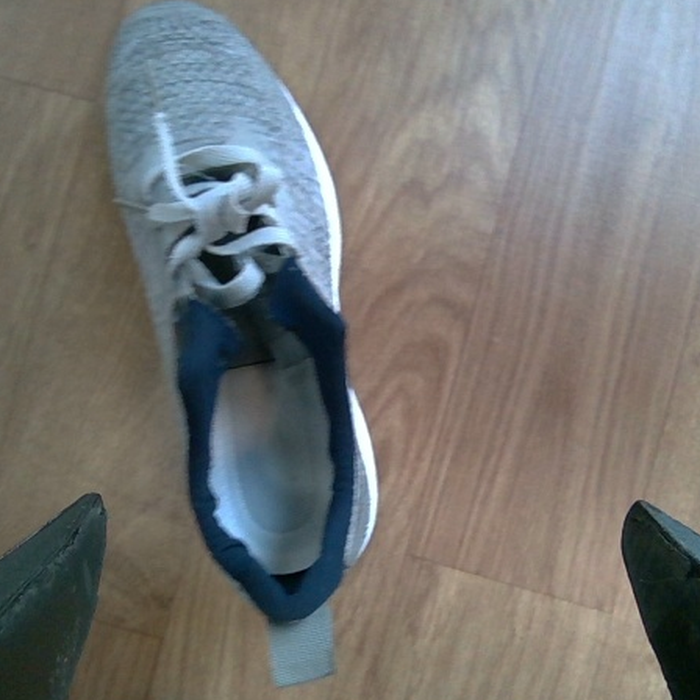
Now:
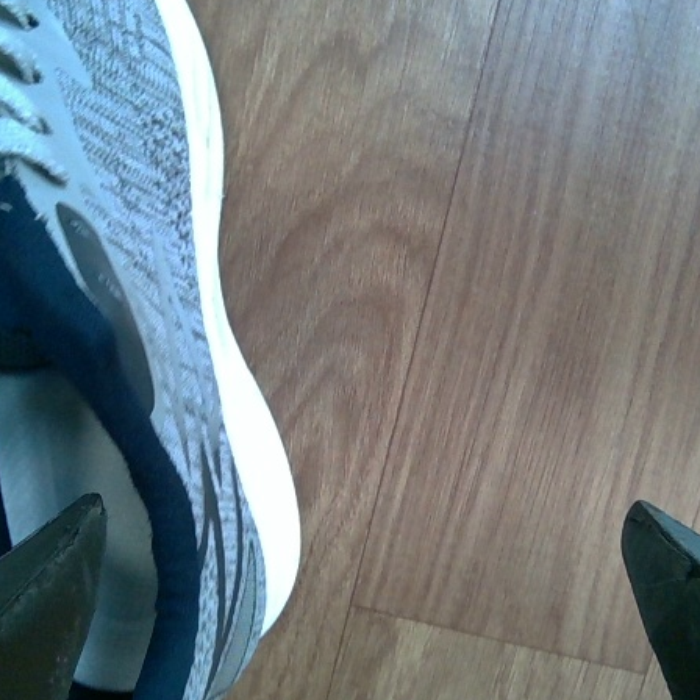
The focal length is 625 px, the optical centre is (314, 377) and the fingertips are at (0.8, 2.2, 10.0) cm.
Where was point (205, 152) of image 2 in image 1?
[334, 246]
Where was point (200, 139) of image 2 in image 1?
[334, 238]
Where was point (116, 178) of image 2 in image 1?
[308, 258]
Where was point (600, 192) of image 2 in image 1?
[575, 282]
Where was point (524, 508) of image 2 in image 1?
[527, 488]
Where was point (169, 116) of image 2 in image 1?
[324, 225]
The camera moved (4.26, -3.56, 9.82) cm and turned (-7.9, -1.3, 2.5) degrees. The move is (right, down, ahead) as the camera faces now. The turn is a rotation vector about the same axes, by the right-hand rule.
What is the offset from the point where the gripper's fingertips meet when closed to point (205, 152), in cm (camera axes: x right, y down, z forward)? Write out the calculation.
Match in image 1: (334, 246)
Lens distortion: small
Corrected for the turn = (334, 246) rotated by (7.9, 1.3, -2.5) degrees = (341, 151)
Parallax in x = 341 − 205 = 136 px
Pixels from centre = 341 − 314 = 27 px
Depth = (focal length × move right − pixels from centre × move ahead) ÷ parallax = (625 × 4.26 − 27 × 9.82) ÷ 136 = (2662.5 − 265.14) ÷ 136 = 2397.36 ÷ 136 = 17.6 cm
Right of the camera = (x − centre x) × depth ÷ focal length = (205 − 314) × 17.6 ÷ 625 = -3.1 cm
Down from the camera = (y − centre y) × depth ÷ focal length = (152 − 377) × 17.6 ÷ 625 = -6.3 cm
From the fingertips = (right, down, depth) − fingertips = (-3.1, -6.3, 17.6) − (0.8, 2.2, 10.0) = (-3.9, -8.5, 7.6) cm
Is that point where the fingertips would close? no
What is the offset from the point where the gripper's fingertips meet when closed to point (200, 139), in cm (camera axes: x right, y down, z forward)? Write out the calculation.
Match in image 1: (334, 238)
Lens distortion: small
Corrected for the turn = (334, 238) rotated by (7.9, 1.3, -2.5) degrees = (341, 143)
Parallax in x = 341 − 200 = 141 px
Pixels from centre = 341 − 314 = 27 px
Depth = (focal length × move right − pixels from centre × move ahead) ÷ parallax = (625 × 4.26 − 27 × 9.82) ÷ 141 = (2662.5 − 265.14) ÷ 141 = 2397.36 ÷ 141 = 17.0 cm
Right of the camera = (x − centre x) × depth ÷ focal length = (200 − 314) × 17.0 ÷ 625 = -3.1 cm
Down from the camera = (y − centre y) × depth ÷ focal length = (139 − 377) × 17.0 ÷ 625 = -6.5 cm
From the fingertips = (right, down, depth) − fingertips = (-3.1, -6.5, 17.0) − (0.8, 2.2, 10.0) = (-3.9, -8.7, 7.0) cm
Is that point where the fingertips would close? no
